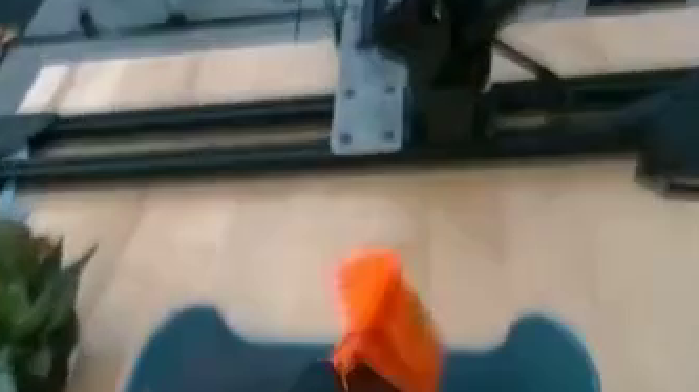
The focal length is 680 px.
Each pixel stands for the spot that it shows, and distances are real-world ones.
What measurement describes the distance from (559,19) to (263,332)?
1.231 feet

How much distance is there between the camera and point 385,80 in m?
0.543

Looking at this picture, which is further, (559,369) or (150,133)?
(150,133)

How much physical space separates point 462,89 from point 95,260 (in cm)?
27.8

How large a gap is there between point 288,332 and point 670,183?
22.6 centimetres

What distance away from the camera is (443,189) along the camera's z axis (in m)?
0.478

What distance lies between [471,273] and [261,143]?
20.0 cm

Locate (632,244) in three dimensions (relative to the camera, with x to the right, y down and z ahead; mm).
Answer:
(170, 30, 425)

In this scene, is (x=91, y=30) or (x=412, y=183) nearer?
(x=412, y=183)

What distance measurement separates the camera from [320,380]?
0.092 meters

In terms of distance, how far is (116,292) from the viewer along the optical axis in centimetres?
44.5

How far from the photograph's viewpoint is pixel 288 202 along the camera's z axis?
49.0cm

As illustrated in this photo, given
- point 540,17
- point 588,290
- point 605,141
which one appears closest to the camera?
point 588,290

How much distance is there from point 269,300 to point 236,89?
0.229 metres

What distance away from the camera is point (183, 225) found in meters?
0.486

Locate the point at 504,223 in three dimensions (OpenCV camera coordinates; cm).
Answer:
(9.9, 1.9, 44.8)

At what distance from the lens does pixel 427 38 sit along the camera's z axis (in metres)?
0.422

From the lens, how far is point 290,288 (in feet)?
1.413

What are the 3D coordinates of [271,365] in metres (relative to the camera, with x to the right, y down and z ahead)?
(-0.041, 0.089, 0.349)

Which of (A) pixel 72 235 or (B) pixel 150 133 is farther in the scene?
(B) pixel 150 133

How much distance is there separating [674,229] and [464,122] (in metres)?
0.146

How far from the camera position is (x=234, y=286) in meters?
0.436

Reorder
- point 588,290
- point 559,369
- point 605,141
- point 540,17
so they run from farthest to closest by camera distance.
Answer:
point 540,17 → point 605,141 → point 588,290 → point 559,369
